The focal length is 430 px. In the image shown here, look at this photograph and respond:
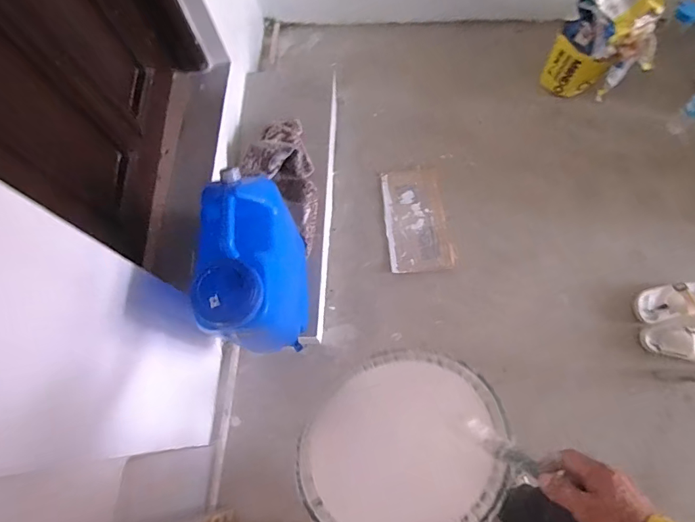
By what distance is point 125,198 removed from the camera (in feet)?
3.765

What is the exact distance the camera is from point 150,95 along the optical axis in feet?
4.272

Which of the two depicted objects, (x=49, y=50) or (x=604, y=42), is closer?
(x=49, y=50)

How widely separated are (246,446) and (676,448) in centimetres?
123.3

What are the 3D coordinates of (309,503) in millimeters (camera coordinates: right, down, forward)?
(-52, 330, 589)

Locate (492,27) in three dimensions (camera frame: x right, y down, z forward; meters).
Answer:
(0.606, -0.975, 1.773)

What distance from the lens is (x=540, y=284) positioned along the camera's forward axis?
132.8cm

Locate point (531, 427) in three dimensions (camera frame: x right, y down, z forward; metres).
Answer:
(0.545, 0.492, 1.259)

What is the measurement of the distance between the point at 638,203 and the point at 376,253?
0.902 meters

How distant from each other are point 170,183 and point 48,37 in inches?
18.78

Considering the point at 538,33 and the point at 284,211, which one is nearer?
the point at 284,211

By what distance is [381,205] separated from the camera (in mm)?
1502

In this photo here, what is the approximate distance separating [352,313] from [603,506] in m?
1.009

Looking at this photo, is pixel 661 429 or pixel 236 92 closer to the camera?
pixel 661 429

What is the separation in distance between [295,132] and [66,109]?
68.4 cm

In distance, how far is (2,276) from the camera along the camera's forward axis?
1.895 ft

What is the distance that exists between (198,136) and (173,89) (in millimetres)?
186

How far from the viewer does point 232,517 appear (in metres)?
1.172

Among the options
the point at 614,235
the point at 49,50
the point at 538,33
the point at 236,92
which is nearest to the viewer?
the point at 49,50

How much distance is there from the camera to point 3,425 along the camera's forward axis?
63.4 cm

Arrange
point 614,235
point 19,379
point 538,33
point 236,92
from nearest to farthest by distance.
point 19,379
point 614,235
point 236,92
point 538,33

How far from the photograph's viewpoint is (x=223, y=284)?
0.812 meters

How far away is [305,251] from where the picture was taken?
128.2 cm
